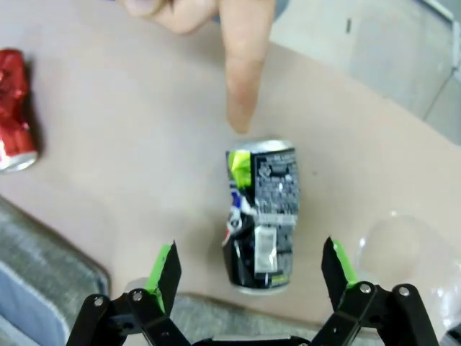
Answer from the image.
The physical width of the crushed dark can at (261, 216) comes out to 5.1 centimetres.
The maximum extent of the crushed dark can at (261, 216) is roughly 11.0 centimetres.
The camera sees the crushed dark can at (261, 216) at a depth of 18.5 centimetres.
